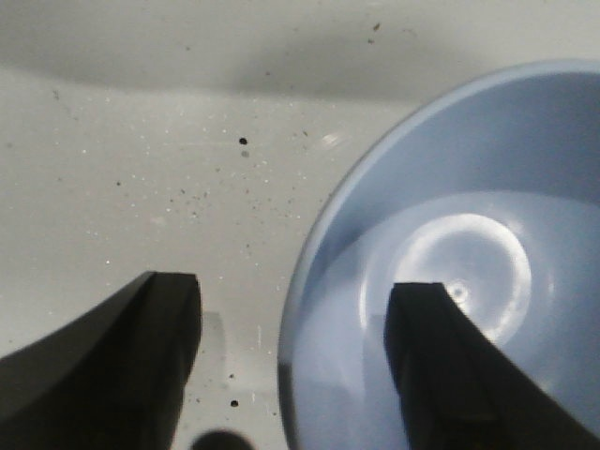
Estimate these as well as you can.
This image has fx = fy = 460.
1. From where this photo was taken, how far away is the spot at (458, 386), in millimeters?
Roughly 78 mm from the viewpoint.
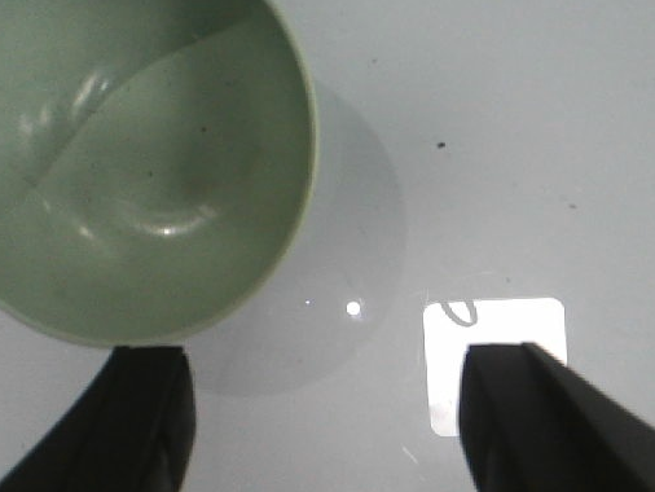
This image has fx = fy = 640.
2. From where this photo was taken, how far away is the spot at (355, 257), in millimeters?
Roughly 265 mm from the viewpoint.
